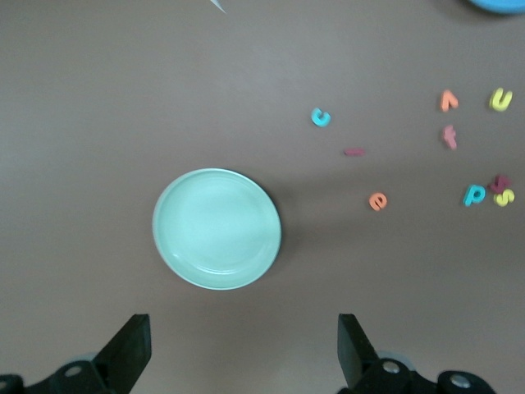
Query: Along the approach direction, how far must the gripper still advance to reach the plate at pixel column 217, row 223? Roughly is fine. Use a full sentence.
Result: The approach-axis offset between the TCP and the plate at pixel column 217, row 223 is 342 mm.
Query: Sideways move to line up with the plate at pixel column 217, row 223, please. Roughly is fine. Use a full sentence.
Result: Laterally, the plate at pixel column 217, row 223 lies away from the gripper tips by 65 mm to the left.
